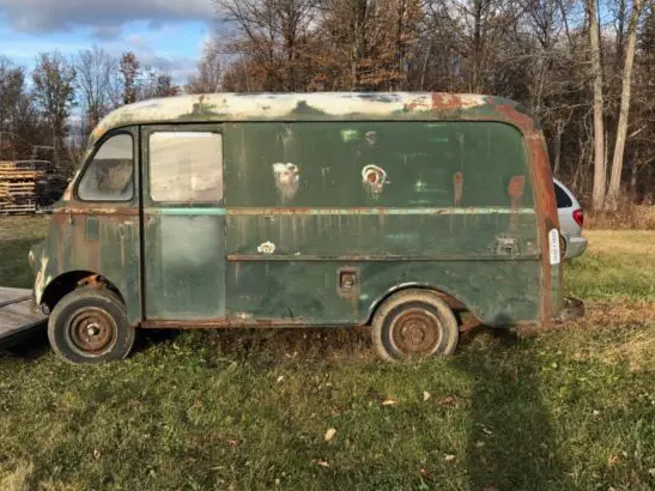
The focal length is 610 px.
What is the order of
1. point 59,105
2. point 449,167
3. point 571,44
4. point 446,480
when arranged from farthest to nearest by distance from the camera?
1. point 59,105
2. point 571,44
3. point 449,167
4. point 446,480

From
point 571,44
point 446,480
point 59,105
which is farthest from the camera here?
point 59,105

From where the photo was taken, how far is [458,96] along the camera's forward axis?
17.5ft

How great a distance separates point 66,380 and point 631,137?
98.7 feet

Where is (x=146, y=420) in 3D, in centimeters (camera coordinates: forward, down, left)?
(422, 124, 128)

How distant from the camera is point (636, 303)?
776cm

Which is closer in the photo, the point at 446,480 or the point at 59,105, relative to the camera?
the point at 446,480

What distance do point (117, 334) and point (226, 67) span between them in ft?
140

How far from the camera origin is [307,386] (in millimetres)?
4878

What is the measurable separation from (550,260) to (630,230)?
507 inches

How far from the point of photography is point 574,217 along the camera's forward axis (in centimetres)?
933

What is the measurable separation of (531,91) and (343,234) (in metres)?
25.1

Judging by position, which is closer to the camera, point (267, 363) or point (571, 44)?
point (267, 363)

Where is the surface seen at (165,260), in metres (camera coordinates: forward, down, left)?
(5.33, 0.13, 1.43)

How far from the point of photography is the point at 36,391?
4.80 metres

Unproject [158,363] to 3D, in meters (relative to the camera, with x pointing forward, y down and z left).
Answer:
(5.45, 1.07, 1.54)

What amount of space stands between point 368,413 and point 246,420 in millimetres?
868

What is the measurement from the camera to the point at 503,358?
5.55 m

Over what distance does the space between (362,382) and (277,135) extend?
2208 mm

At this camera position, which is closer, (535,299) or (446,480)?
(446,480)

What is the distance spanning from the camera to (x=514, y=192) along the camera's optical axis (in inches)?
208

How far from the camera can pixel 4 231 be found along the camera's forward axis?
18457 millimetres

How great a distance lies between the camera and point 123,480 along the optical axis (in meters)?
3.44
